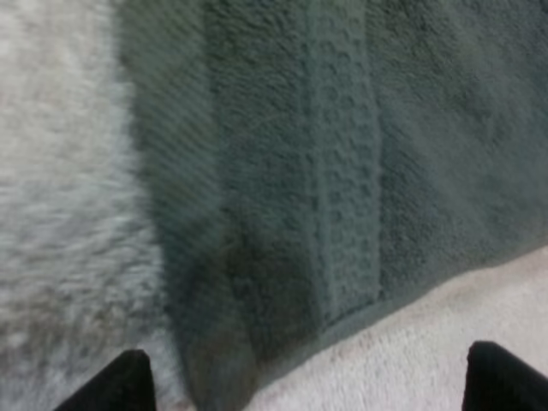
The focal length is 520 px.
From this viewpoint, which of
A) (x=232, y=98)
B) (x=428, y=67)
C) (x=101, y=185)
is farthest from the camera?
(x=428, y=67)

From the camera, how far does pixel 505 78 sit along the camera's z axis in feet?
0.75

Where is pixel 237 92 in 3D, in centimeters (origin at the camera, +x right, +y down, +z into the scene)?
(-1.2, -3.2, 13.4)

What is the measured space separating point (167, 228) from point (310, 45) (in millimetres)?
66

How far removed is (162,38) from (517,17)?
0.17 m

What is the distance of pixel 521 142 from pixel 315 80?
141 mm

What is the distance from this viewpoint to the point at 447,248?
21.4cm

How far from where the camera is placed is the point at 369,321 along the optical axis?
0.609 feet

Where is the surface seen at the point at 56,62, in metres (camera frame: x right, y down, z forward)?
(-0.045, -0.030, 0.103)

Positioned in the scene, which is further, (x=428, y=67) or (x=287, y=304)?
(x=428, y=67)

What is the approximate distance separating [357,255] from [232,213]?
0.06 m

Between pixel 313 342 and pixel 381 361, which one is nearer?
pixel 313 342

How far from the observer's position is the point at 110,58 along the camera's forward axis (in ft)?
0.36

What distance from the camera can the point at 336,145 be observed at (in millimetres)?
160

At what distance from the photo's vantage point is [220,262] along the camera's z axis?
0.14 m

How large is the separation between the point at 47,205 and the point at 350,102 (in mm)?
94

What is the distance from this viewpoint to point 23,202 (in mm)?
102

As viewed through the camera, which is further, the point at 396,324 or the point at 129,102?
the point at 396,324

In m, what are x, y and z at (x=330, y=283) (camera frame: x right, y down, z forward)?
(0.014, 0.022, 0.167)

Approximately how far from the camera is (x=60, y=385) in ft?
0.36

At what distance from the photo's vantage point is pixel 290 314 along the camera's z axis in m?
0.16

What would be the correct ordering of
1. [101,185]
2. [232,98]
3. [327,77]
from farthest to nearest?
[327,77] → [232,98] → [101,185]

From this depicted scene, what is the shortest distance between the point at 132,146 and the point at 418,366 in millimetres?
156
